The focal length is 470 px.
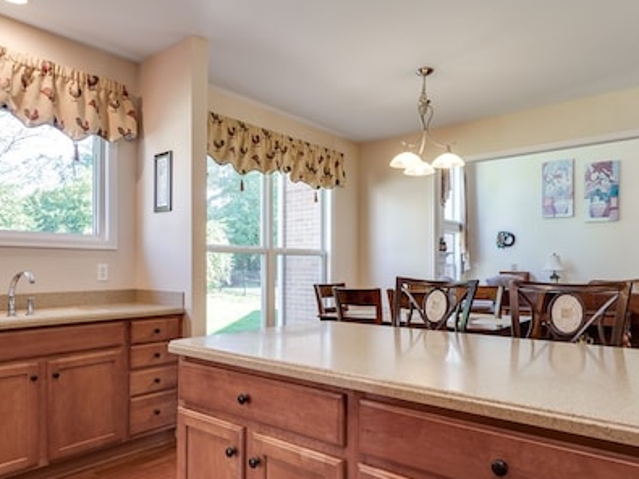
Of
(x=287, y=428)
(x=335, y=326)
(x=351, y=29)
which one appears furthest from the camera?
(x=351, y=29)

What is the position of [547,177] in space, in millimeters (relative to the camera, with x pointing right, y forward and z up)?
(3531, 7207, 952)

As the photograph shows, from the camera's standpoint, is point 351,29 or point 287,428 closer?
point 287,428

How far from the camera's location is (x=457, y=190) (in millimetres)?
7422

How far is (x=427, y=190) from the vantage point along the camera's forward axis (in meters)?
5.05

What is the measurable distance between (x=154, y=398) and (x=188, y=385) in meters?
1.58

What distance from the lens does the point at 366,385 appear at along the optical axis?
114 cm

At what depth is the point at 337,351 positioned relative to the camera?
4.84 ft

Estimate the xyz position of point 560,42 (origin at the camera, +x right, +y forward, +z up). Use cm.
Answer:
(158, 308, 128)

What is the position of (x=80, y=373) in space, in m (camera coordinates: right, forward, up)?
(-1.34, 2.61, -0.75)

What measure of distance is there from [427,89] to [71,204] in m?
2.86

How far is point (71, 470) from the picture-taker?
263 centimetres

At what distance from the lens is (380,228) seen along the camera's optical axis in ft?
17.7

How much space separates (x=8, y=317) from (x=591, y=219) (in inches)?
283

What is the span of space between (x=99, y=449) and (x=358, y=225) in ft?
12.0

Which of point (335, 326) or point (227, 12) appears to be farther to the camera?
point (227, 12)

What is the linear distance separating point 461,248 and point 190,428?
6.62m

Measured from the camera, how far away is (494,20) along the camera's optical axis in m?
2.81

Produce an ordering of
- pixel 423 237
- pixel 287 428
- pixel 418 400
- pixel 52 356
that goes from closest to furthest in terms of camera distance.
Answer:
pixel 418 400, pixel 287 428, pixel 52 356, pixel 423 237

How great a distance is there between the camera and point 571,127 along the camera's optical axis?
4078 mm

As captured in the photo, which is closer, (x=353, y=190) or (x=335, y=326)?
(x=335, y=326)

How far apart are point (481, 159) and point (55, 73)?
368cm

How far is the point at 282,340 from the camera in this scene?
5.49ft
